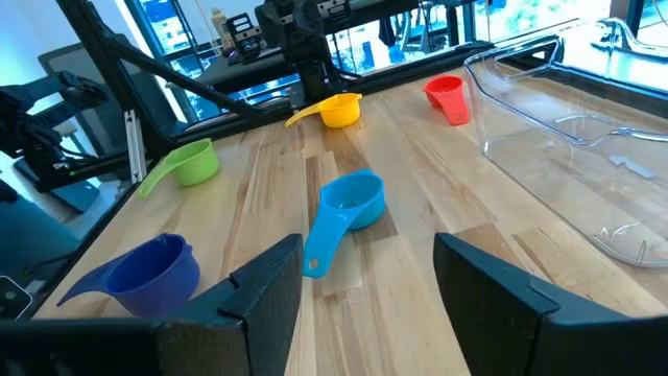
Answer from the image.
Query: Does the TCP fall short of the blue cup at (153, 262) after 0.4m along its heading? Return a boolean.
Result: False
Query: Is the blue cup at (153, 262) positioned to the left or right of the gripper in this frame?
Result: left
